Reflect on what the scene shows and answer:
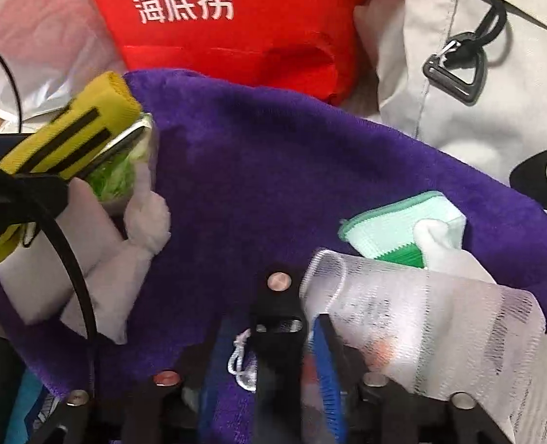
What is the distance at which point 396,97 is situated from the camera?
0.167 metres

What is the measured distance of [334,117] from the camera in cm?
17.0

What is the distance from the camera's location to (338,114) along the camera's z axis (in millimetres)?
169

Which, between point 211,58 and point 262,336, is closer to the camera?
point 262,336

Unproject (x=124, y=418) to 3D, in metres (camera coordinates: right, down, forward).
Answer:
(-0.040, 0.052, 0.060)

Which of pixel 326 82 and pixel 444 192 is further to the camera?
pixel 326 82

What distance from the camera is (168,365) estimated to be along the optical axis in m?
0.135

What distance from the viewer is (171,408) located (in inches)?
2.56

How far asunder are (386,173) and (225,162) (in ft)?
0.336

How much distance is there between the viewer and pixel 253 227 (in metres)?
0.170

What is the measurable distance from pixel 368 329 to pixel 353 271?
28 mm

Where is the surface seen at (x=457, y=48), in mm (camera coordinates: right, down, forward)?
(97, -95, 118)

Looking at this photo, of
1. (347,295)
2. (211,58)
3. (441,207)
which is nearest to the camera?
(347,295)

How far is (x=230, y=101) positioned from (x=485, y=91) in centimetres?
16.1

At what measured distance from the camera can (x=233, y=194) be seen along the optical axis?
0.182 m

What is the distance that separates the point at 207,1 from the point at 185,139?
10.4cm

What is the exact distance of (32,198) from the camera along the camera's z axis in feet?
0.284

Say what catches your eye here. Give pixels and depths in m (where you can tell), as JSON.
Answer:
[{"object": "white drawstring", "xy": [237, 361]}, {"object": "purple towel", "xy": [314, 168], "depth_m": 0.185}, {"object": "grey Nike bag", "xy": [534, 75]}, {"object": "green-and-white cloth", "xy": [397, 226], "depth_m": 0.139}, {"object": "translucent mesh bag", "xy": [421, 329]}]
